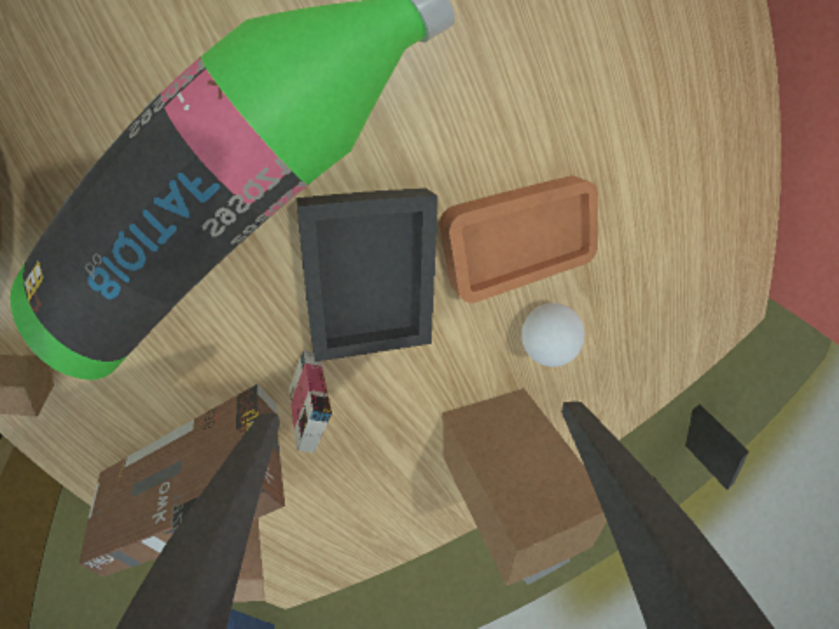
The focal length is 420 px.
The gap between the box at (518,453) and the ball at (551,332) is 4 centimetres.
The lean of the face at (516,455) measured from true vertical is 0°.
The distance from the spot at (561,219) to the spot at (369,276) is 12 centimetres.
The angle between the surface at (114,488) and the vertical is 0°.
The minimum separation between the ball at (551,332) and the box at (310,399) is 13 centimetres.
